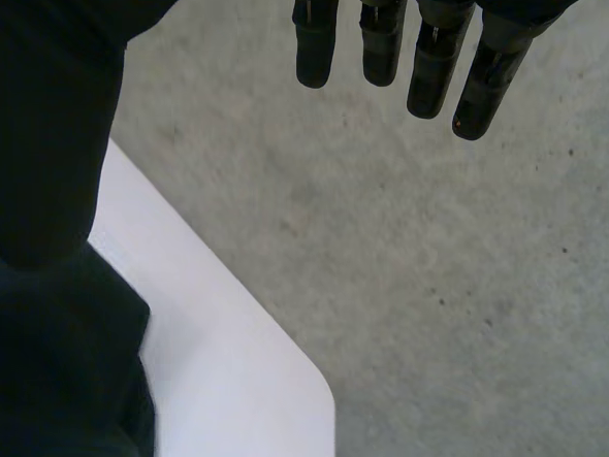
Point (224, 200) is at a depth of 22.8 in.
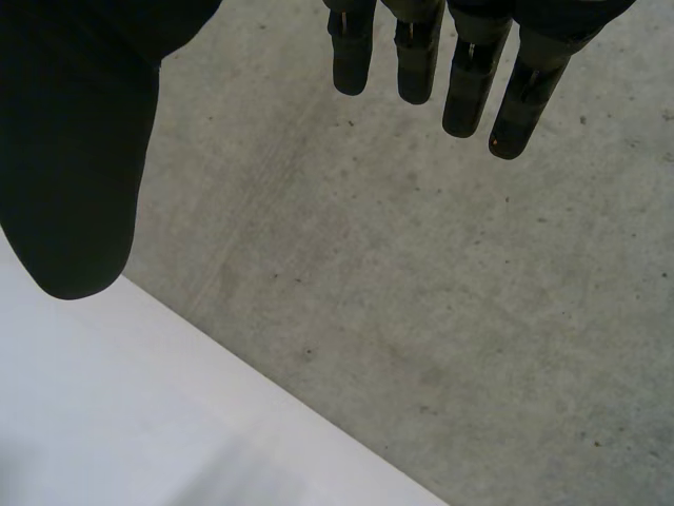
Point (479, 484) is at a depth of 25.1 in.
